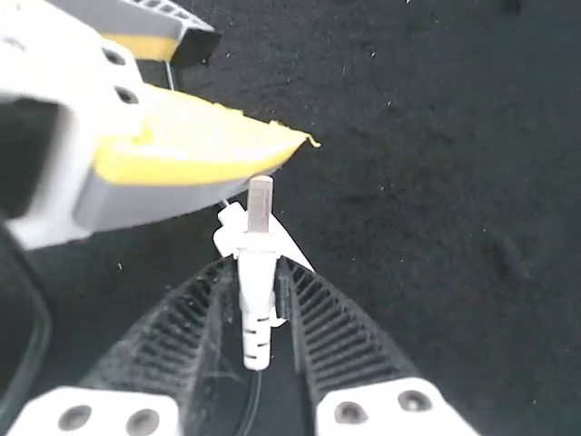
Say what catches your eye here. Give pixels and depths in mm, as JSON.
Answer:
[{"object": "white two-prong plug", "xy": [253, 272], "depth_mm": 115}]

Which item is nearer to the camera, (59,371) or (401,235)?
(59,371)

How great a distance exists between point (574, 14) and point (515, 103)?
77 millimetres

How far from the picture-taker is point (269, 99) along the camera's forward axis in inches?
8.26

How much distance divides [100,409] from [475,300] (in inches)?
7.29

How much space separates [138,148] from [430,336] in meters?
0.18

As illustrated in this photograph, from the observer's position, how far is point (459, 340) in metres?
0.20

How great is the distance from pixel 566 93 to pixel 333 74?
0.14 meters

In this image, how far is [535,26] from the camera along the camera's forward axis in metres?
0.24

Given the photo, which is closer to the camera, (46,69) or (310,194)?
(46,69)

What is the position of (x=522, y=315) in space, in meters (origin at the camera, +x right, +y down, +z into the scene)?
(0.119, 0.052, 0.208)

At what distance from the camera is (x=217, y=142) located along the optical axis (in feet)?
0.29

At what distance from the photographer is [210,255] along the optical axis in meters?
0.19

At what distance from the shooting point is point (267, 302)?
12.1 centimetres

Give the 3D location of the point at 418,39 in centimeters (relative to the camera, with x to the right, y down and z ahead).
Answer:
(7.3, -9.5, 22.8)

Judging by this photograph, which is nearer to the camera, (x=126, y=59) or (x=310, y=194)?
(x=126, y=59)

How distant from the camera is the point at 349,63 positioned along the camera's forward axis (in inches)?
8.63

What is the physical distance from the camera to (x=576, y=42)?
24.2 centimetres
